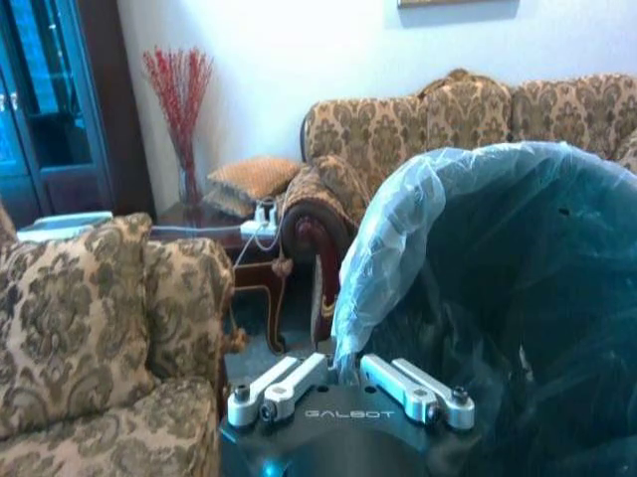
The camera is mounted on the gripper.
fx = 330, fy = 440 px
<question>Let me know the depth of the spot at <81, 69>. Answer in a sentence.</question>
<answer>From the viewpoint of this photo, the spot at <81, 69> is 177.1 centimeters away.</answer>
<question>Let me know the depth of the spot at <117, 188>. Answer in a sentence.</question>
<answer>From the viewpoint of this photo, the spot at <117, 188> is 199.3 centimeters away.</answer>
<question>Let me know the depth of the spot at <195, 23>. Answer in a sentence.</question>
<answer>From the viewpoint of this photo, the spot at <195, 23> is 210.6 centimeters away.</answer>
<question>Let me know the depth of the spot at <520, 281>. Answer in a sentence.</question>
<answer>From the viewpoint of this photo, the spot at <520, 281> is 26.1 centimeters away.</answer>
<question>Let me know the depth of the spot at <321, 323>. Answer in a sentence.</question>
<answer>From the viewpoint of this photo, the spot at <321, 323> is 156.0 centimeters away.</answer>
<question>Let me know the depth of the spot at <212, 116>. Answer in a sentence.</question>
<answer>From the viewpoint of this photo, the spot at <212, 116> is 223.3 centimeters away.</answer>
